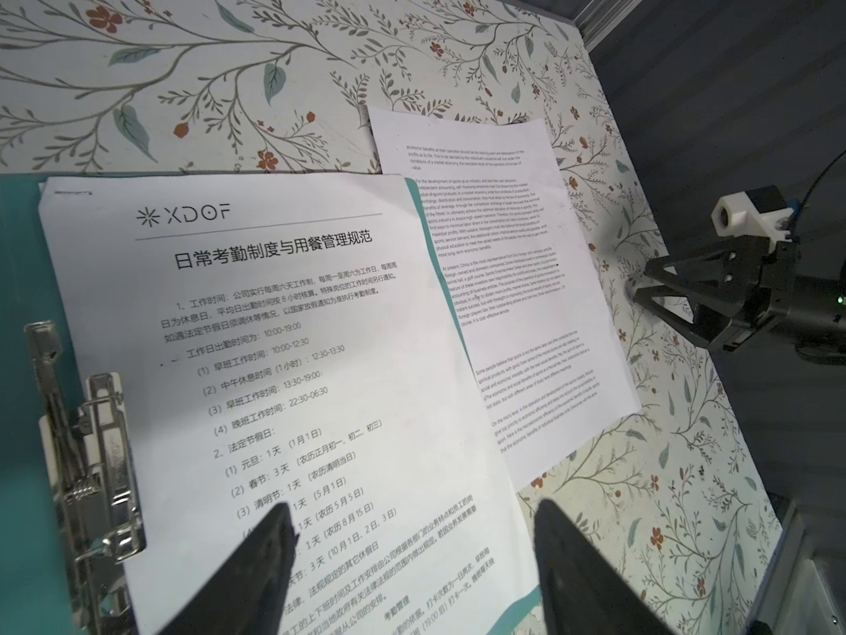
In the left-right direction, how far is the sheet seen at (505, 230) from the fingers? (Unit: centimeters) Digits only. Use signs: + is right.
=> +9.0
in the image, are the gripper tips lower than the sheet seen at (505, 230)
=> yes
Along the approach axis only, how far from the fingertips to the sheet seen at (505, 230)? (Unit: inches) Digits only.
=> 10.6
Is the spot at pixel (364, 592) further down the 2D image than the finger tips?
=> yes
